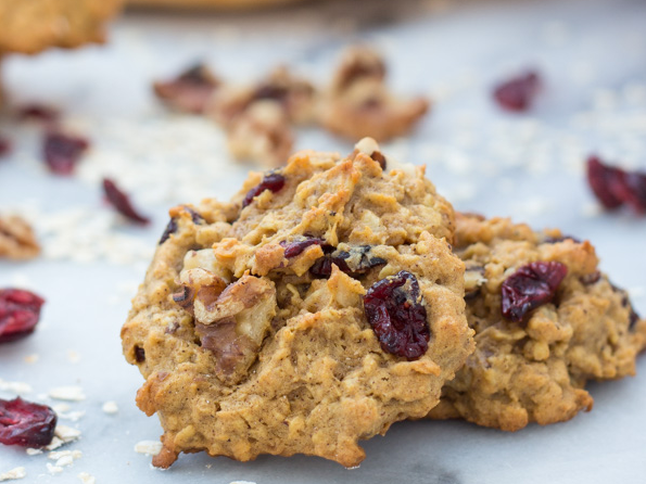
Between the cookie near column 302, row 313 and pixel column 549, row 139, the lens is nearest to the cookie near column 302, row 313.
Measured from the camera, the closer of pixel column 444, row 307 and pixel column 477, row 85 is pixel column 444, row 307.
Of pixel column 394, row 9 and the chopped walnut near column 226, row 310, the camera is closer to the chopped walnut near column 226, row 310.
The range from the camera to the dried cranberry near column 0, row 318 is 33.5 cm.
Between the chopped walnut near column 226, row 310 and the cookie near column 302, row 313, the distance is 1.2 cm.
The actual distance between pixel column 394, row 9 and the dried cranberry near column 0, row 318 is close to 22.2 cm.
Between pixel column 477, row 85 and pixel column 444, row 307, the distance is 17.3 cm.
